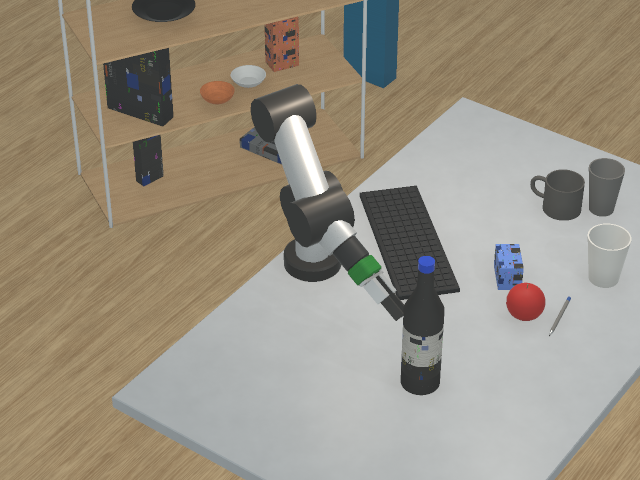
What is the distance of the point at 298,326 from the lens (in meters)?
3.243

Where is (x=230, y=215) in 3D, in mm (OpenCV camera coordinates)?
(-277, -76, 5014)

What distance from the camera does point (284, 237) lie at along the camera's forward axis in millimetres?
4929

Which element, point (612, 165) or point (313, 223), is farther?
point (612, 165)

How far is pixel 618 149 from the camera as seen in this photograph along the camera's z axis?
5288 millimetres

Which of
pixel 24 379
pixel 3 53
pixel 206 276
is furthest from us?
pixel 3 53

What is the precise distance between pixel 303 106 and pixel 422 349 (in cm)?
56.4

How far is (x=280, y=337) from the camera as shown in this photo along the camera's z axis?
3218mm

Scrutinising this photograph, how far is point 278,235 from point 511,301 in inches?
70.55

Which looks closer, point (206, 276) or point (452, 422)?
point (452, 422)

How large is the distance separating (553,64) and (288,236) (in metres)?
1.332

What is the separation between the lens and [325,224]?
3110mm

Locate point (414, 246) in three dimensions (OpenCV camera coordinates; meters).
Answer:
(0.199, 0.014, 3.415)

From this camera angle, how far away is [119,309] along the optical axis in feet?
15.322

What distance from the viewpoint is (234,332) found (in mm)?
3229

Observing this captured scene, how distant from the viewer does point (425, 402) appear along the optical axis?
3.075 metres

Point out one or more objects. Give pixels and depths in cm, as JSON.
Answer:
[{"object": "keyboard", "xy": [406, 239], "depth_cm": 343.3}]

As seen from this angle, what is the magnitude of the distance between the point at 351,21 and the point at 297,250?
2.275m
